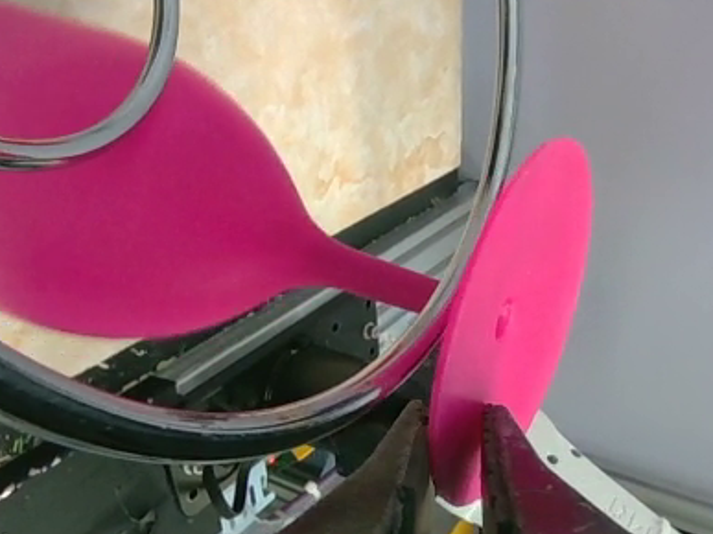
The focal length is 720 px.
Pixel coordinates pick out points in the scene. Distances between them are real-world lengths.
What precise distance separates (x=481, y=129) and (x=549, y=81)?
7.2cm

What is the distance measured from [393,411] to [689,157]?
36.6 cm

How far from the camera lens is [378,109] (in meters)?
0.514

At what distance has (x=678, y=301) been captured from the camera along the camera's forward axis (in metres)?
0.624

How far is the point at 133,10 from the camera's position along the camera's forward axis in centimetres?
34.4

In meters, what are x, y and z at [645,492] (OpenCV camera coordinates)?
(0.296, 0.231, 0.692)

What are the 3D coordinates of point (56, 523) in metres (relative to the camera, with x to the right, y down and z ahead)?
(-0.143, 0.123, 0.355)

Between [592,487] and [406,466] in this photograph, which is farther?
[592,487]

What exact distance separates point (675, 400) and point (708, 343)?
7.3 cm

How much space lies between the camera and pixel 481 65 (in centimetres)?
61.5

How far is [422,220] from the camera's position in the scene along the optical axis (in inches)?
24.03

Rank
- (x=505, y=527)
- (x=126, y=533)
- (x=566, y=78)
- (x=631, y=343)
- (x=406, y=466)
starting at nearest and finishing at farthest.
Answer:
(x=505, y=527) → (x=406, y=466) → (x=126, y=533) → (x=566, y=78) → (x=631, y=343)

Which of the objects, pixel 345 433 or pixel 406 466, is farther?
pixel 345 433

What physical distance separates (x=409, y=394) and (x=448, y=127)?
0.938 ft

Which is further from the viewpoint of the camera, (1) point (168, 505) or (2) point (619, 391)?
(2) point (619, 391)

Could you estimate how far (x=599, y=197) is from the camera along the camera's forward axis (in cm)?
63.6

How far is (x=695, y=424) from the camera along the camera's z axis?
65.7 cm

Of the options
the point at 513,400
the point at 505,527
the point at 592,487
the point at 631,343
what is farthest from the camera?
the point at 631,343

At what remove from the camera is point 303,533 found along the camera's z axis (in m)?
0.082

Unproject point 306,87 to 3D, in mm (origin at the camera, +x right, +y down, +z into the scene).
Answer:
(-28, -106, 447)

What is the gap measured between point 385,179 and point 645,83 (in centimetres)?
23.6

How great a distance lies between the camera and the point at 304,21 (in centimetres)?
43.5

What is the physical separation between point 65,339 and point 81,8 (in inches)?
5.66
